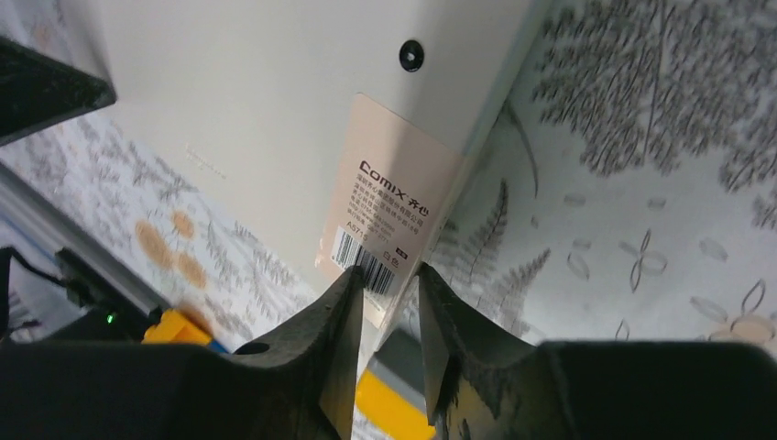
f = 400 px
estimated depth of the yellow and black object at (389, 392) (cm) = 17.8
